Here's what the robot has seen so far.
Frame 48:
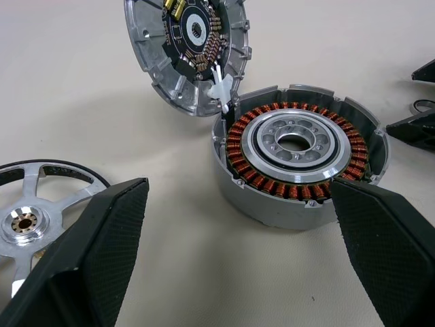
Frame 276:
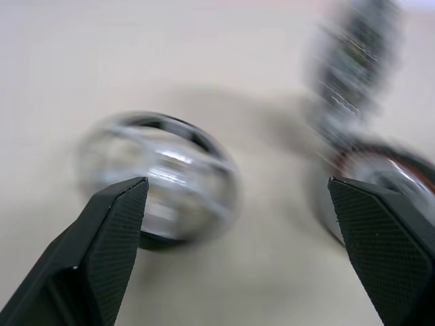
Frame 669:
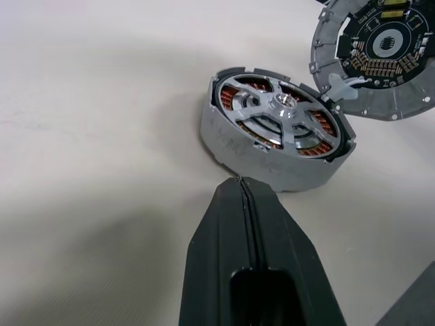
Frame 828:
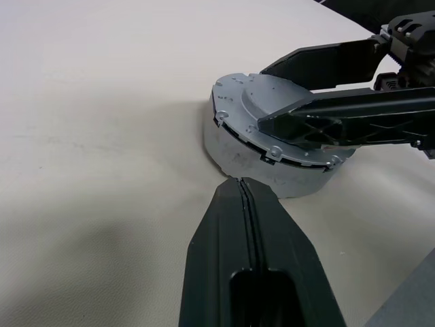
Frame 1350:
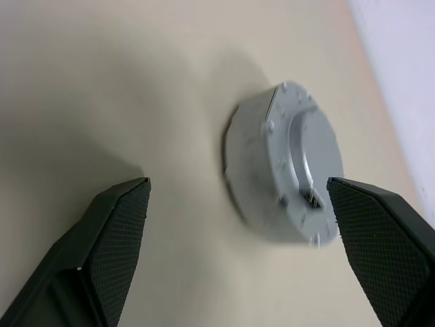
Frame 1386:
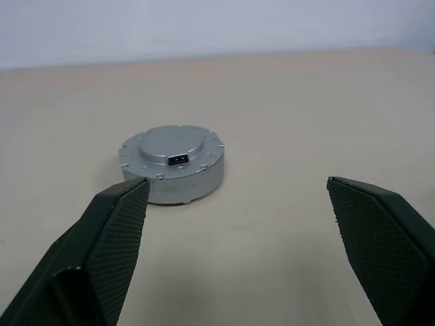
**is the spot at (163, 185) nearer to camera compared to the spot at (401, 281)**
No

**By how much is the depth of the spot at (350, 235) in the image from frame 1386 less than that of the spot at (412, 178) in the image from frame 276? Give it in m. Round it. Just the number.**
0.09

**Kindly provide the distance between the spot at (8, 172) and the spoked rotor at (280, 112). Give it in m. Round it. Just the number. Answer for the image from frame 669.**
0.13

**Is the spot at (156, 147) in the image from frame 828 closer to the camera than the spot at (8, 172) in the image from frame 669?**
No

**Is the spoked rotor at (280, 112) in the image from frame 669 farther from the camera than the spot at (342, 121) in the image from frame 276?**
No

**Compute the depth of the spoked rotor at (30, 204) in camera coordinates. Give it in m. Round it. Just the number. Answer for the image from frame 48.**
0.12

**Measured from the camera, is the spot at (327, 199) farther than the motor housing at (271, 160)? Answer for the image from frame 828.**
Yes

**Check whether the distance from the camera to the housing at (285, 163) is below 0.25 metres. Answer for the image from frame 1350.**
Yes

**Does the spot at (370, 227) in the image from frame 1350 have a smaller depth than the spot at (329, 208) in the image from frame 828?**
Yes

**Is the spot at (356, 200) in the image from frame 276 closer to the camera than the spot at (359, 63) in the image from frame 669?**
Yes

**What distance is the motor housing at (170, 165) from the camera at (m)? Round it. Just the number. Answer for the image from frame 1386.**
0.21

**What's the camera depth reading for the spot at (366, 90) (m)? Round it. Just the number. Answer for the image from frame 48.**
0.21

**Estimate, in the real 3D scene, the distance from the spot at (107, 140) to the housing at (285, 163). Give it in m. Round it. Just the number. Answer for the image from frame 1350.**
0.07

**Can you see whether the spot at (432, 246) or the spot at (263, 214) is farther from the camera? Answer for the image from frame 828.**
spot at (432, 246)

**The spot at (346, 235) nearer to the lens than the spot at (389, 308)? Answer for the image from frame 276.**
No

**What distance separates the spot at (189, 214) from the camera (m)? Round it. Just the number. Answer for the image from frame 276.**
0.14

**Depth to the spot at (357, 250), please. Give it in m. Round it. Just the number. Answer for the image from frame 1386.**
0.08

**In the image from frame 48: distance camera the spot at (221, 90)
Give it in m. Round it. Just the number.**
0.15

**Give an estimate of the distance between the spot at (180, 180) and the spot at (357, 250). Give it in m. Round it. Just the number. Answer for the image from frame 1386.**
0.14

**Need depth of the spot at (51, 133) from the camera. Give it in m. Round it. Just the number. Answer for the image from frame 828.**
0.14

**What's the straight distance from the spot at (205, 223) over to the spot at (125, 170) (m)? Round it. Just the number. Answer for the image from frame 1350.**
0.04

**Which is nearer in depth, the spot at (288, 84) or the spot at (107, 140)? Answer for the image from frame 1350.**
spot at (107, 140)

